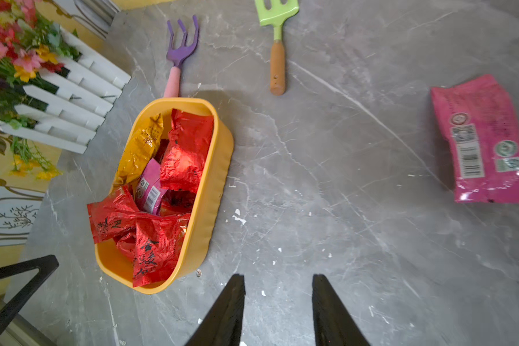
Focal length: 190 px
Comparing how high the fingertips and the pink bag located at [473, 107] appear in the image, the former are lower.
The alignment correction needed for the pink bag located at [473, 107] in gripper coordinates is 8.0 inches to the right and 2.2 inches up.
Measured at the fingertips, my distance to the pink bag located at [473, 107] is 10.1 inches.
